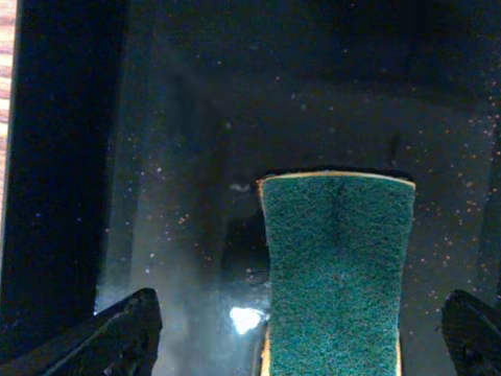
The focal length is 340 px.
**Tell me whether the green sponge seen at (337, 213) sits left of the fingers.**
no

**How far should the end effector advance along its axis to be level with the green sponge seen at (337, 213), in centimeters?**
5

